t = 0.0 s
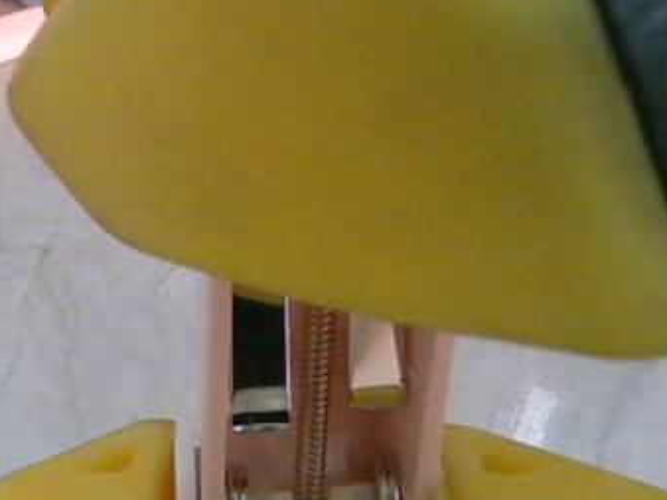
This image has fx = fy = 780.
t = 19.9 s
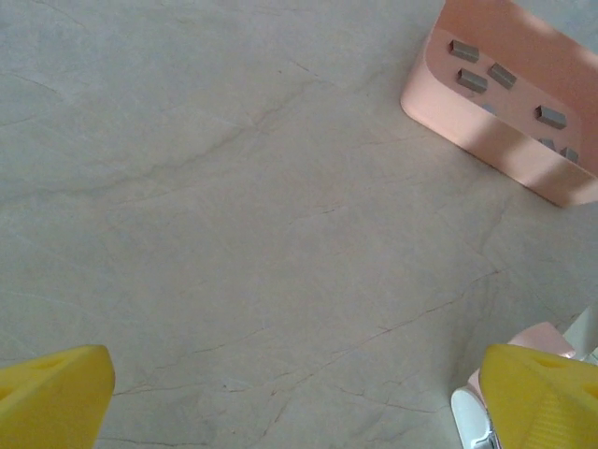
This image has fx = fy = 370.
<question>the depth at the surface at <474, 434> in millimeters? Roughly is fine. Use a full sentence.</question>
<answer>Along the camera's viewing axis, the surface at <474, 434> is 193 mm out.</answer>
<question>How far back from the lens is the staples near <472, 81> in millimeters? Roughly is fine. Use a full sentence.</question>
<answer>The estimated depth of the staples near <472, 81> from the camera is 306 mm.</answer>
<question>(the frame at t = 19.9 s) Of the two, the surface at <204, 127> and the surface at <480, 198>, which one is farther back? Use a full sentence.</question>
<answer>Between the surface at <204, 127> and the surface at <480, 198>, the more distant from the lens is the surface at <480, 198>.</answer>
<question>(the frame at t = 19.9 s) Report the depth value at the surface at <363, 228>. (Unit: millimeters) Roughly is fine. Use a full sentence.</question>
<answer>The range from the camera to the surface at <363, 228> is 236 mm.</answer>
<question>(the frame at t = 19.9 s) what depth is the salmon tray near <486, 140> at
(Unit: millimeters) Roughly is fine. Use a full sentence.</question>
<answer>The salmon tray near <486, 140> lies at roughly 264 mm from the camera.</answer>
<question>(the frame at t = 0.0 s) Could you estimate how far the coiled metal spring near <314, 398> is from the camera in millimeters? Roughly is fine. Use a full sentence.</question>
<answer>The coiled metal spring near <314, 398> sits 74 mm from the camera.</answer>
